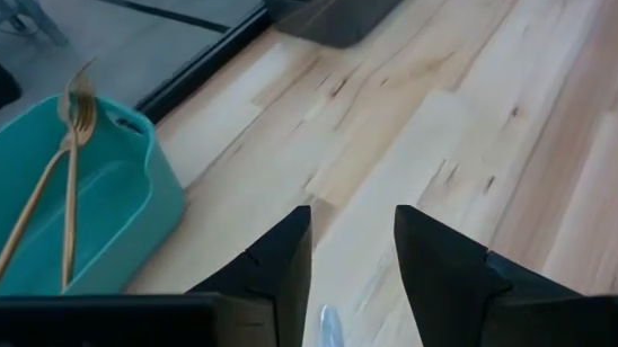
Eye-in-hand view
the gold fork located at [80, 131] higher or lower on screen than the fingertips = higher
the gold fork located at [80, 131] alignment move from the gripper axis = left by 0.201 m, down by 0.022 m
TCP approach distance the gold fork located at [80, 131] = 0.181 m
